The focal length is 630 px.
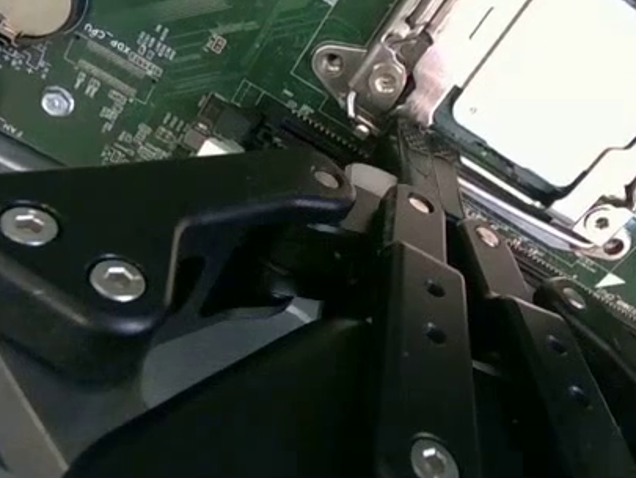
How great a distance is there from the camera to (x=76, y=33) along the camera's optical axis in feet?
0.491

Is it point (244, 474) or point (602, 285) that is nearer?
point (244, 474)

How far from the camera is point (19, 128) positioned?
0.164m

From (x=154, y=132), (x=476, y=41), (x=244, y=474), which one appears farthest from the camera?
(x=154, y=132)

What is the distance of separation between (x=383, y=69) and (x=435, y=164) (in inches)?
0.99

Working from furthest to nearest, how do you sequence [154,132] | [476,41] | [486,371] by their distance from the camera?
[154,132] → [476,41] → [486,371]

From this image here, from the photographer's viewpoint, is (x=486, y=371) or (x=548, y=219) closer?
(x=486, y=371)

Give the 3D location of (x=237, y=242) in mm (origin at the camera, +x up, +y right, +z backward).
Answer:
(0, -12, -98)

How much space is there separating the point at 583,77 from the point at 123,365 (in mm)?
117

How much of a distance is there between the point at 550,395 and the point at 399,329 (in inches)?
0.84

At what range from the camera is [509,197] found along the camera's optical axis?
0.529ft

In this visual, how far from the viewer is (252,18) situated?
0.144 metres

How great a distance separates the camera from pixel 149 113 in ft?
0.522

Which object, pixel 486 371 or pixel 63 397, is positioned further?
pixel 486 371

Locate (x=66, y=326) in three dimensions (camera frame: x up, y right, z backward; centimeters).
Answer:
(-0.9, -2.6, -6.8)

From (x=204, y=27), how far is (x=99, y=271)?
91 mm

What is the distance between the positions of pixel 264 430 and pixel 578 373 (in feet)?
0.154

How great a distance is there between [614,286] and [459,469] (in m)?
0.134

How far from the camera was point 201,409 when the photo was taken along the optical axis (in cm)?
6.8

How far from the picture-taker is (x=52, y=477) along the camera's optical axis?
0.065 metres

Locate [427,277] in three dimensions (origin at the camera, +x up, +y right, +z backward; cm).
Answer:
(-0.6, 1.7, -9.4)

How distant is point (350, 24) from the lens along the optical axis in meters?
0.143

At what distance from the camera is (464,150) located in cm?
15.6
